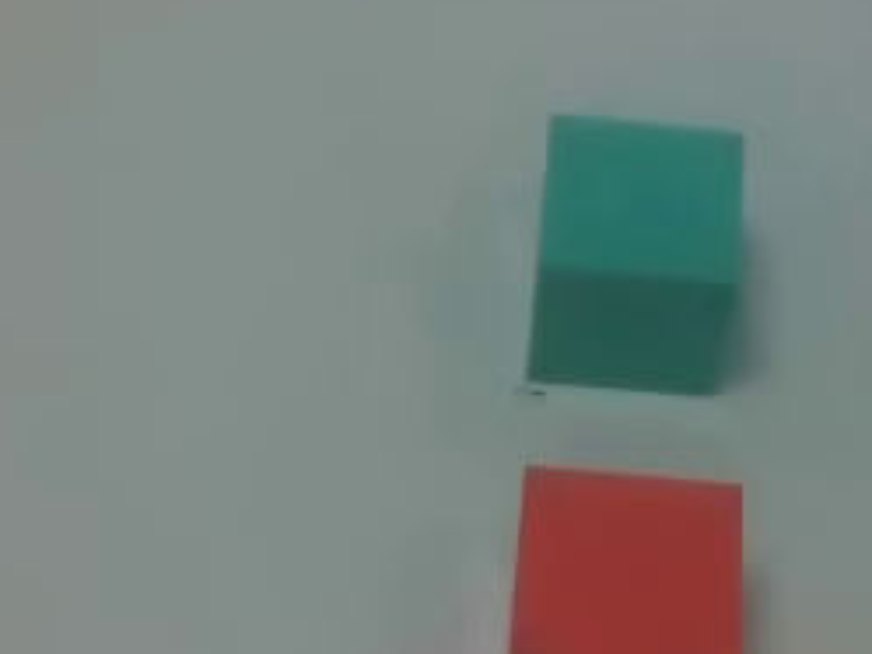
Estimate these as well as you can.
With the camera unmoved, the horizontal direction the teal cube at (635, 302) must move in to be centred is left.
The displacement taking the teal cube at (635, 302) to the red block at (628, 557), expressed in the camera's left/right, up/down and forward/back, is 0.3 cm left, 4.6 cm down and 4.7 cm back.
